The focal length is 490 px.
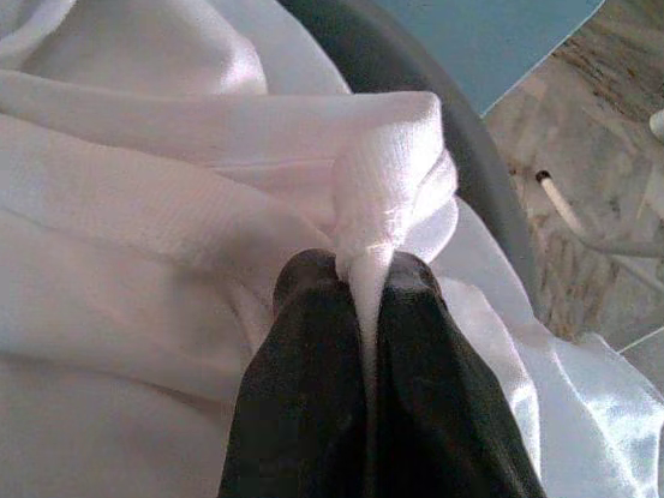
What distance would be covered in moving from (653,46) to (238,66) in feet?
4.503

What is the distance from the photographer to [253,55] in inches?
4.63

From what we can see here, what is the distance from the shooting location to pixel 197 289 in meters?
0.098

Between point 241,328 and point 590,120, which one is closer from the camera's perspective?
point 241,328

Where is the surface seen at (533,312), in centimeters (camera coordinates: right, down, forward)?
(7.2, 2.3, 17.7)

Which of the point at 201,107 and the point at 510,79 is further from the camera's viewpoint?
the point at 510,79

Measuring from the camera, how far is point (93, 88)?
10.2 cm

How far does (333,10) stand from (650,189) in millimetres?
1075

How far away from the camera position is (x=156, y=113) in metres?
0.104

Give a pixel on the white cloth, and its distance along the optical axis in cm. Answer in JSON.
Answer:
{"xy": [395, 175], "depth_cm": 8.5}

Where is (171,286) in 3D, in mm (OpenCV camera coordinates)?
(-32, 7, 97)

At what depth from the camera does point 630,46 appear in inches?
44.88

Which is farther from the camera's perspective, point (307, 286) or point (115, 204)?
point (115, 204)

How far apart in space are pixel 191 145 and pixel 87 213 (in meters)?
0.025

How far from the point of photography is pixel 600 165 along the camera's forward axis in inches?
39.87

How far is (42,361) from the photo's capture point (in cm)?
8.9

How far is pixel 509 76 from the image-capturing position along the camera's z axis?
257 mm

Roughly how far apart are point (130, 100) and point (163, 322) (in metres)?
0.048
